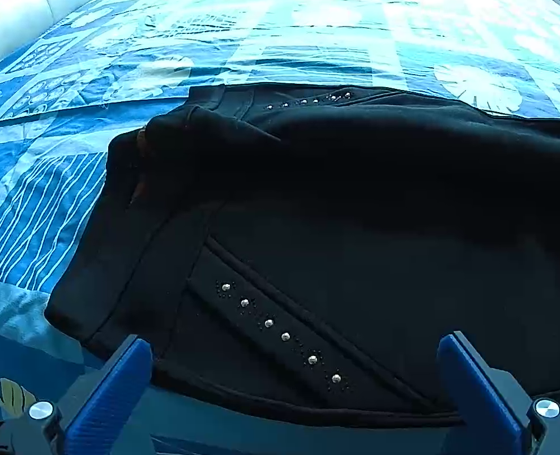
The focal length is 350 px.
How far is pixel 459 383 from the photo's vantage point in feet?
0.303

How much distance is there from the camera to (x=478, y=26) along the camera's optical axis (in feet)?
1.747

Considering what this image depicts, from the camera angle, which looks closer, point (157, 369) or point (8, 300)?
point (157, 369)

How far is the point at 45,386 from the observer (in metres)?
0.186

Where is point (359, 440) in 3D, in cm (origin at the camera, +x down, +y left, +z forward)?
(10.9, -4.0, 15.3)

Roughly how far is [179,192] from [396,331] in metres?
0.171

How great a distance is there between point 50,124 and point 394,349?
18.58 inches

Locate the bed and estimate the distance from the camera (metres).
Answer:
(295, 30), 0.488 metres

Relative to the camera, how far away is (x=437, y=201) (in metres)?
0.224

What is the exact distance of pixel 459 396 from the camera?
0.091 metres

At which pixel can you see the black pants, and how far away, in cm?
(408, 223), 21.5 cm

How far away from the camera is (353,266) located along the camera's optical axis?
0.198 metres

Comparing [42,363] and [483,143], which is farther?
[483,143]

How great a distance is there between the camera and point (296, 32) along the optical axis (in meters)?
0.484

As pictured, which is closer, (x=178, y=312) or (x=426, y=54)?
(x=178, y=312)

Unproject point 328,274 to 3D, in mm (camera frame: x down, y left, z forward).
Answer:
(26, -28, 196)

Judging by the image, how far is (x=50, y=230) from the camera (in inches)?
10.10

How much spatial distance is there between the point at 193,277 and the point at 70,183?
0.189 metres

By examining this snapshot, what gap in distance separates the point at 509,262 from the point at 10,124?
2.099 ft
